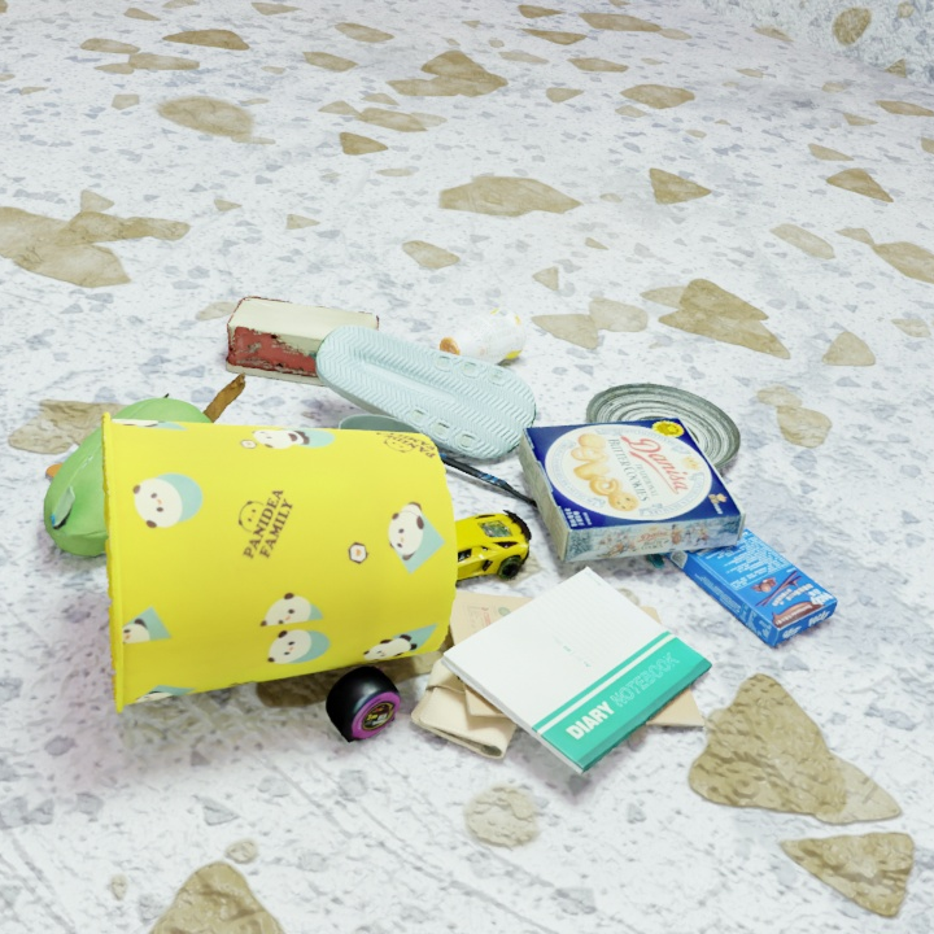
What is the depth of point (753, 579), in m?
1.144
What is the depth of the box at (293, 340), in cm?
137.3
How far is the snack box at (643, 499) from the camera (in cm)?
120.2
